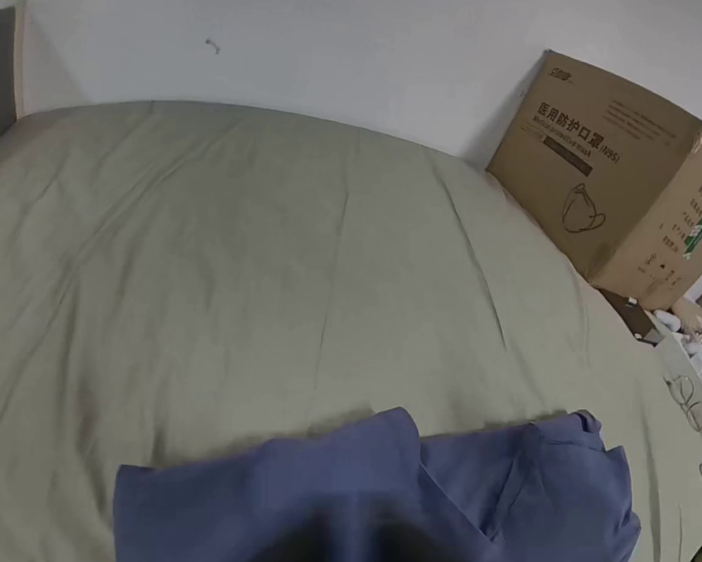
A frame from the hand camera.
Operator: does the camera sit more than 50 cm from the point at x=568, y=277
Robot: Yes.
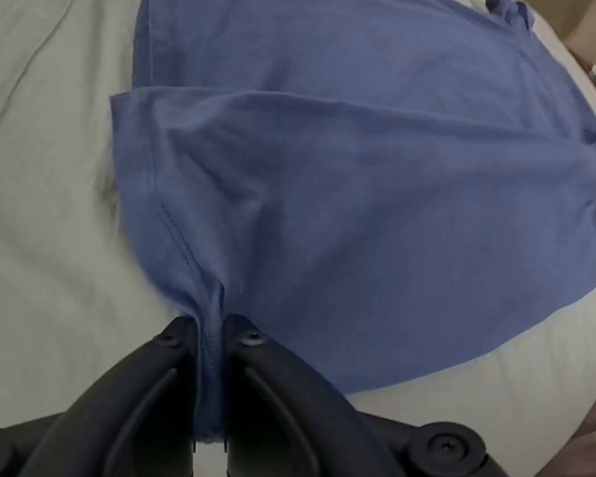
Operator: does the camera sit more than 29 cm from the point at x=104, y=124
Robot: No.
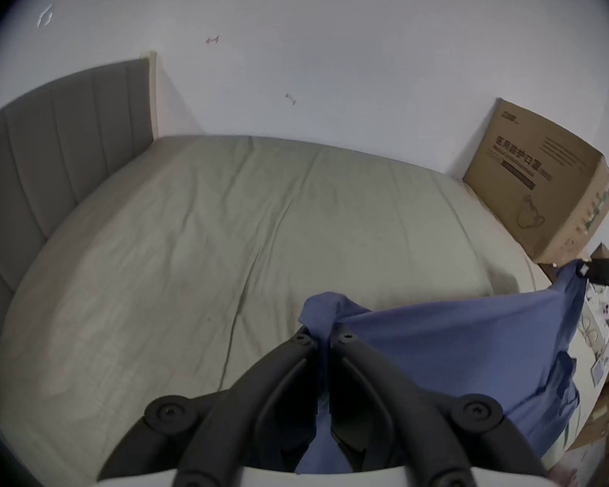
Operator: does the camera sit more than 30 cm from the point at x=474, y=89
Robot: Yes.
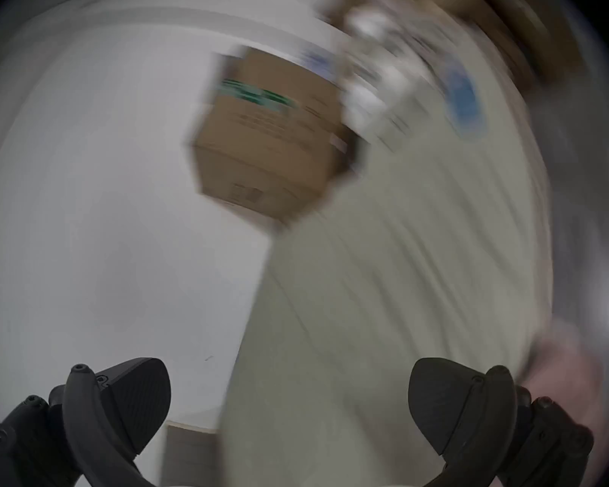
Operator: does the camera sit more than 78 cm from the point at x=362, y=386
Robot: No.
